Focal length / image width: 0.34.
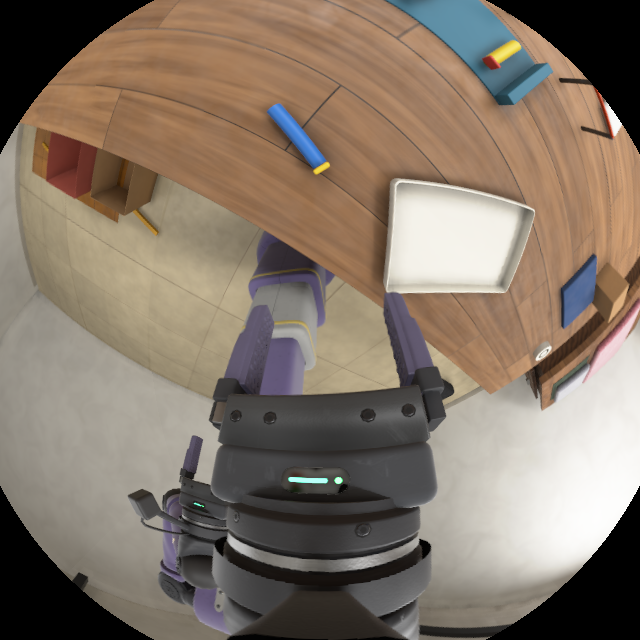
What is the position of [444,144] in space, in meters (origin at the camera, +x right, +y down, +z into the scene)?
(0.187, -0.263, 0.211)

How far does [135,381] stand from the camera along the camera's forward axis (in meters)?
2.061

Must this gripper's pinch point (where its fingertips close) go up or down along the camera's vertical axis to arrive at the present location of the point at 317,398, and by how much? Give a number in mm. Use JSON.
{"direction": "down", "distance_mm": 33}

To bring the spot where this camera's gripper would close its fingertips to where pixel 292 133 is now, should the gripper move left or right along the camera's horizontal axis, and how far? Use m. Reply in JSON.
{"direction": "left", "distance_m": 0.040}

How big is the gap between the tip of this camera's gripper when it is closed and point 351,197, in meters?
0.244

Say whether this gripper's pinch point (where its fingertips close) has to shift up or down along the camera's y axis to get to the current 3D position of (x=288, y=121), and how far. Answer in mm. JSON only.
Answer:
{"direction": "up", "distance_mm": 250}

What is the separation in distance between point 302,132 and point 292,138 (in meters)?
0.016

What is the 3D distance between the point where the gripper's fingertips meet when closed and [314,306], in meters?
0.627

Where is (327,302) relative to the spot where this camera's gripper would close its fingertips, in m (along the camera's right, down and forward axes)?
(0.046, -0.109, 1.300)

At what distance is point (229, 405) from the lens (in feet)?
0.229

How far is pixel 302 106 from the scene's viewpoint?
0.631 feet

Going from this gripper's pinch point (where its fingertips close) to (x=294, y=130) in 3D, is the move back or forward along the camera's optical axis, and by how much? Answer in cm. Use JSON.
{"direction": "forward", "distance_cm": 7.5}

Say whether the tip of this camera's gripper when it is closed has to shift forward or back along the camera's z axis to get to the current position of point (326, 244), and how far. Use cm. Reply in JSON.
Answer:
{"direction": "forward", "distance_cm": 21.9}

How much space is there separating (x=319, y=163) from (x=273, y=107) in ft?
0.346

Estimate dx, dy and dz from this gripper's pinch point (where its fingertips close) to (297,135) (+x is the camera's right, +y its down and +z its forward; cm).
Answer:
(-3.3, -23.3, 8.0)

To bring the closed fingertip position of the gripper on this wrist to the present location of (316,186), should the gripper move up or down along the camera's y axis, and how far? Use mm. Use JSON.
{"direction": "up", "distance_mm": 191}

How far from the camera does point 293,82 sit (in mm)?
164

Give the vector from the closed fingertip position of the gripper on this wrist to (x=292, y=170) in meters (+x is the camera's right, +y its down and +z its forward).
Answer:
(-0.044, -0.211, 0.133)

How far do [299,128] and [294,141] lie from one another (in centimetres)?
2.0

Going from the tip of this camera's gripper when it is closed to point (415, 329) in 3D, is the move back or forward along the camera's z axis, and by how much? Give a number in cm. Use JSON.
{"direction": "back", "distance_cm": 3.4}
